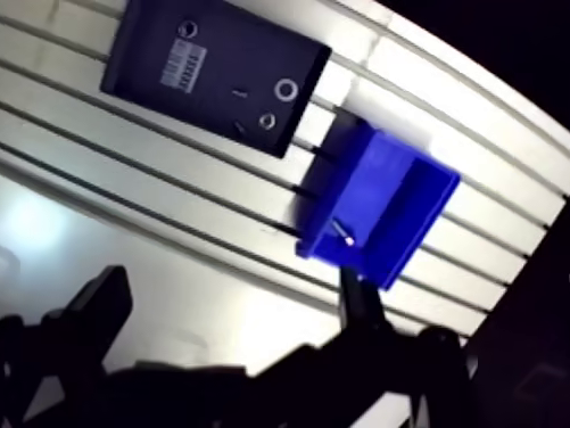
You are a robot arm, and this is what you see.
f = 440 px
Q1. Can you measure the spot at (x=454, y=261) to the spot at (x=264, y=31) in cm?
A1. They're about 36.6 cm apart.

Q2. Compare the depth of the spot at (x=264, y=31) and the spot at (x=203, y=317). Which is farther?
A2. The spot at (x=203, y=317), it's more distant.

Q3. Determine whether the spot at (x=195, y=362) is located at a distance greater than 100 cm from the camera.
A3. no

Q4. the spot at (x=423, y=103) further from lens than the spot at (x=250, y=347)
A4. no

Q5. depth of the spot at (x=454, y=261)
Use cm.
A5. Somewhere near 53.6 cm.

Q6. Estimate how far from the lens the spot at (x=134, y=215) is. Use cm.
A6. The spot at (x=134, y=215) sits about 50.7 cm away.

